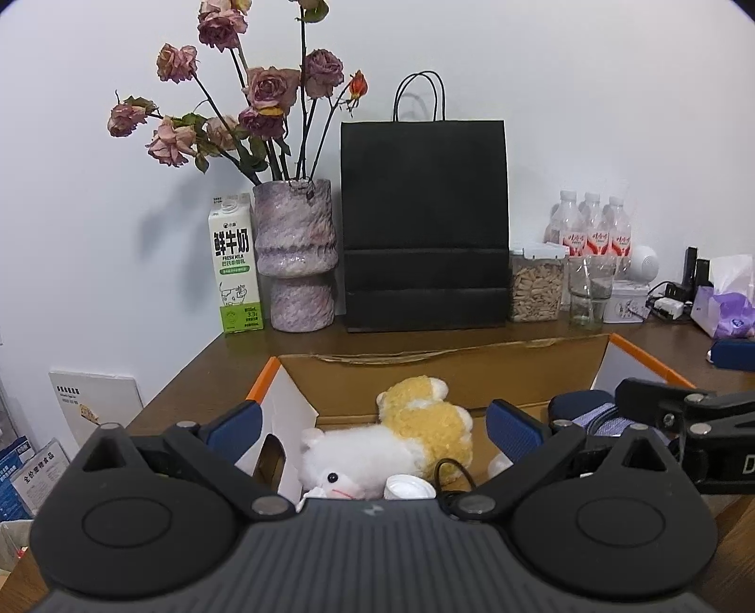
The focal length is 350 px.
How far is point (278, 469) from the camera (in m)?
0.21
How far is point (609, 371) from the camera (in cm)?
29.1
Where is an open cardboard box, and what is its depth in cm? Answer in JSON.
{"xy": [346, 384], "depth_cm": 30.4}
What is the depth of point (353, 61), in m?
0.52
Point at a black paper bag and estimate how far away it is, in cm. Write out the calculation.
Location: (425, 227)
Opposite edges: (340, 223), (508, 216)
Span in pixels = √((508 − 340)² + (223 − 216)²) = 168 px
True span ≈ 25.2 cm
Depth = focal length × true span / span in pixels = 350 × 25.2 / 168 = 52.5 cm
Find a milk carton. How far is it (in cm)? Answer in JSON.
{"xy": [235, 264], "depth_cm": 54.5}
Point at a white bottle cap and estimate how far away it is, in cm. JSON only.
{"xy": [408, 488], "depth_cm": 18.5}
